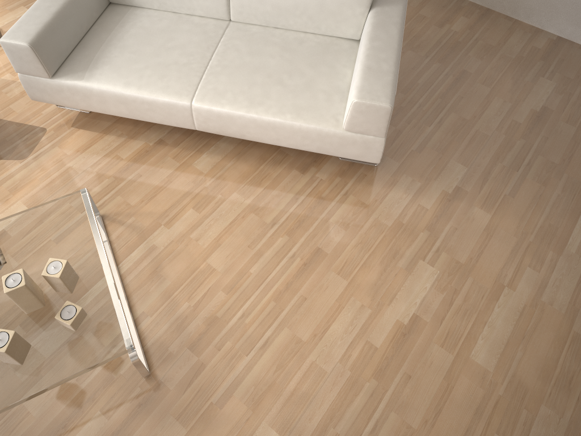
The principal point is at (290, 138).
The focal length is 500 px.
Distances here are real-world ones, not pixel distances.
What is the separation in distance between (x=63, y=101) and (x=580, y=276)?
98.6 inches

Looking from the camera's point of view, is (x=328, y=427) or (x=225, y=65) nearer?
(x=328, y=427)

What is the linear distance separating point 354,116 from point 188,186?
0.90 m

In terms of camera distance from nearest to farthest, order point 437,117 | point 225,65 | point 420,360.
point 420,360 < point 225,65 < point 437,117

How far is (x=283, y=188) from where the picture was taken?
7.92ft

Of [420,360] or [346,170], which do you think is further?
[346,170]

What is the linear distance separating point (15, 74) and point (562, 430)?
3.15 meters

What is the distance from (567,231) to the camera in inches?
89.7

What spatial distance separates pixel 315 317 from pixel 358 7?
1.43 metres

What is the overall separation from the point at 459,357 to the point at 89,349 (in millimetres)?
1356

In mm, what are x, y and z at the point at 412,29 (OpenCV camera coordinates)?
(791, -706, 3228)

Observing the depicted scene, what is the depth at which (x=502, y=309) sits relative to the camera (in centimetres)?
204

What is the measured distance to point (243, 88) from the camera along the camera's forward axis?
2288mm

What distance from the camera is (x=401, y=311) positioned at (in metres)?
2.03

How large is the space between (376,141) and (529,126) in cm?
107

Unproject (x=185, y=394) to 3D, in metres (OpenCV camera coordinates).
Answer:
(-0.39, 0.94, 1.82)

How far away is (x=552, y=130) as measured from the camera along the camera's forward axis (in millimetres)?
2676

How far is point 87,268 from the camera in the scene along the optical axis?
6.12 ft

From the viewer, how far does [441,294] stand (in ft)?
6.81

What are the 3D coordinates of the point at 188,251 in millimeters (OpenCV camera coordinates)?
(-449, 496, 2189)

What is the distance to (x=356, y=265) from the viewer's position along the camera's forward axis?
216cm

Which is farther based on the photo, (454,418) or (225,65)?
(225,65)

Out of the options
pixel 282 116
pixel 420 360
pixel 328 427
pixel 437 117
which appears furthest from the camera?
pixel 437 117
